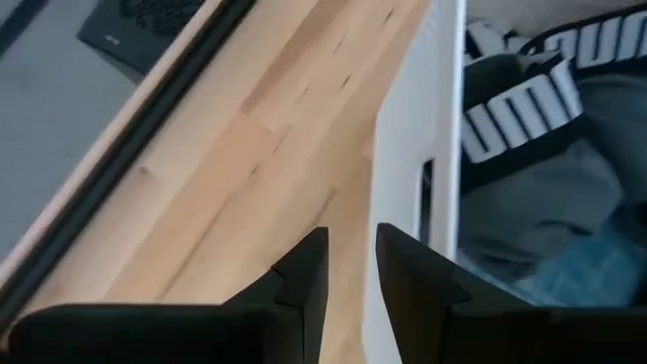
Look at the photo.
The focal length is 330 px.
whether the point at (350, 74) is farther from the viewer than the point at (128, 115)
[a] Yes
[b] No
[a]
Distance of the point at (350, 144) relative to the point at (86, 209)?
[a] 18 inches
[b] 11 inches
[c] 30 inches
[b]
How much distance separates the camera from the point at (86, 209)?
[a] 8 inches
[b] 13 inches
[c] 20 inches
[b]
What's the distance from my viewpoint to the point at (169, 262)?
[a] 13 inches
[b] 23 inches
[a]
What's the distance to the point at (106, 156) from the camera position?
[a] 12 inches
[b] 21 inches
[a]
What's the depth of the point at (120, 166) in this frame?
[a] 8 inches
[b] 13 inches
[b]
